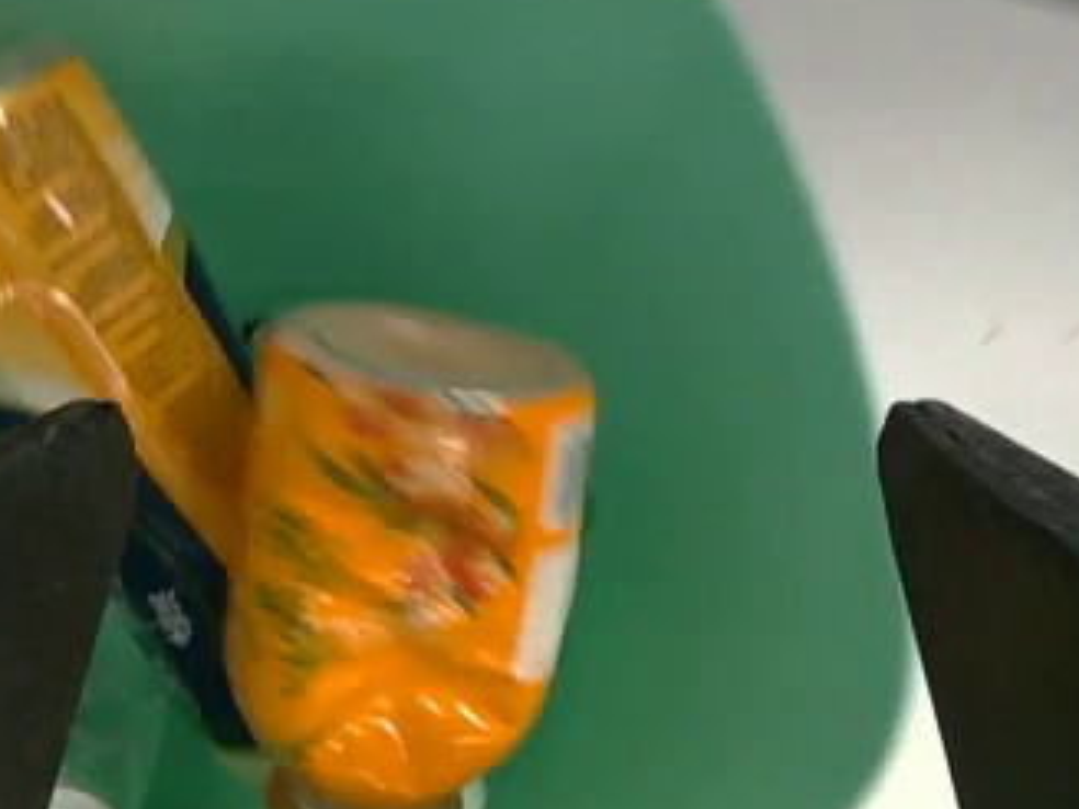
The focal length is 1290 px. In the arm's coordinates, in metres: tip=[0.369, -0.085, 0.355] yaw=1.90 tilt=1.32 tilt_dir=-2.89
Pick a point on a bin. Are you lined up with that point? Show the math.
Bin: at (774, 300)
Going straight down, the gripper lands at: (365, 572)
Error right in the picture ~ 0.088 m
Error up in the picture ~ 0.066 m
Picture right, in the arm's axes = (cos(yaw), sin(yaw)) = (cos(1.90), sin(1.90)) = (-0.323, 0.946)
Picture up, in the arm's axes = (-sin(yaw), cos(yaw)) = (-0.946, -0.323)
Move = error right * picture right + error up * picture up = 0.088 * (-0.323, 0.946) + 0.066 * (-0.946, -0.323) = (-0.091, 0.062) m
Goal = tip + move = (0.369, -0.085) + (-0.091, 0.062) = (0.278, -0.023) m
Distance to move = sqrt((-0.091)**2 + 0.062**2) = 0.110 m
Lined up (within 0.02 m)? 0.110 >= 0.02, so no
